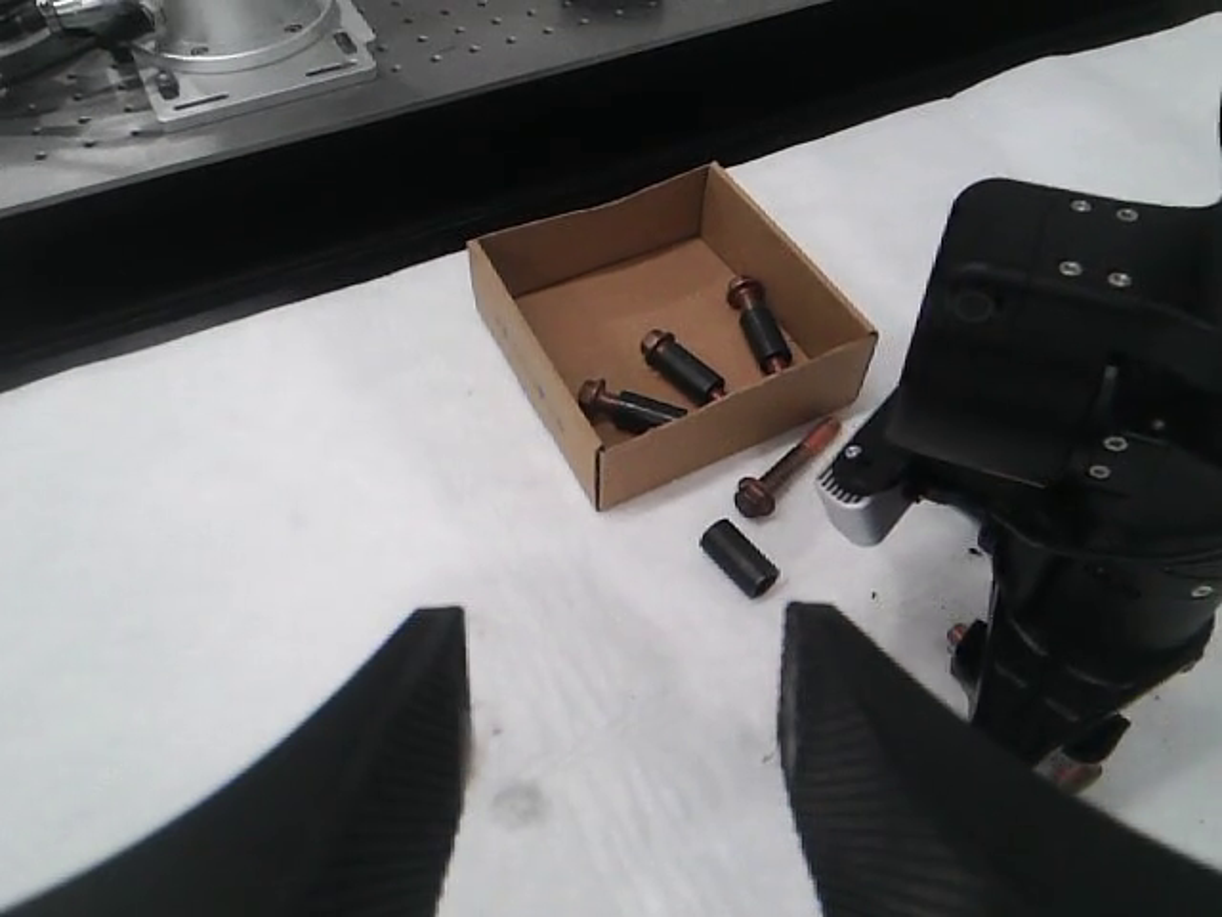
(1) Quick check: the box at (726, 428) wider than 200 mm?
Solution: nope
(2) I want to know how far the box at (726, 428) is from the camera. [millimetres] Tell me briefly.
Solution: Close to 437 mm.
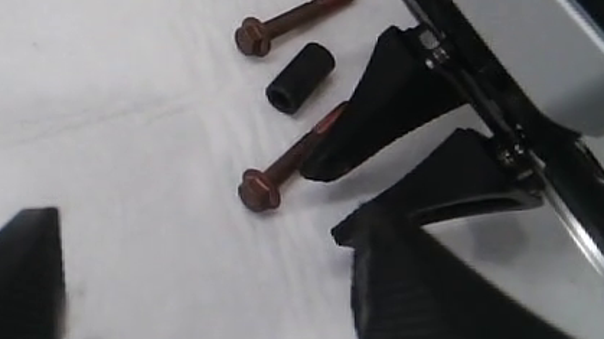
(3) Quick check: the black sleeve at (300, 75) wider than 30 mm?
Solution: nope
(4) I want to know how far the black sleeve at (300, 75) is from the camera. [millimetres] Tell me briefly.
Solution: Close to 329 mm.
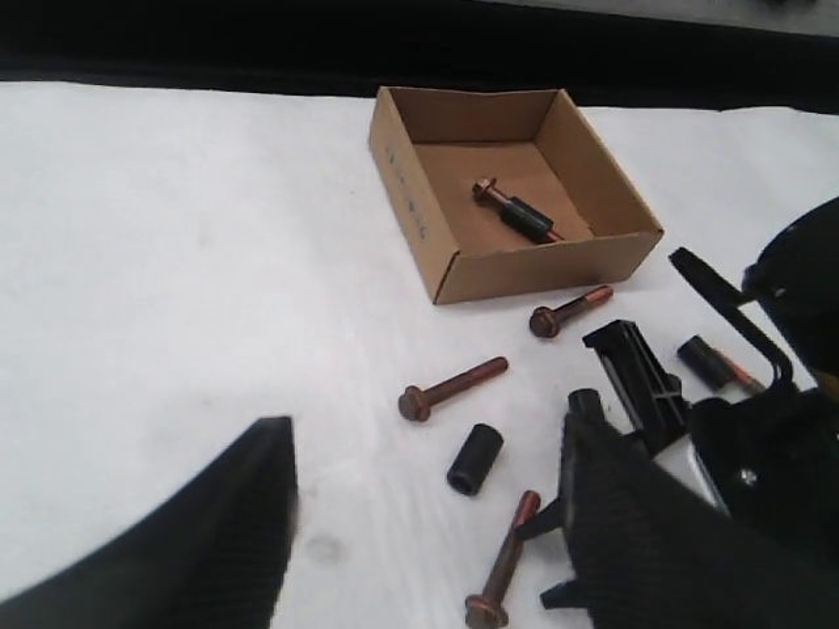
(5) Quick check: the cardboard box at (538, 269) wider than 300 mm?
Solution: nope
(6) I want to know how far the cardboard box at (538, 269) is from the camera. [millimetres] Tell me briefly.
Solution: Close to 404 mm.
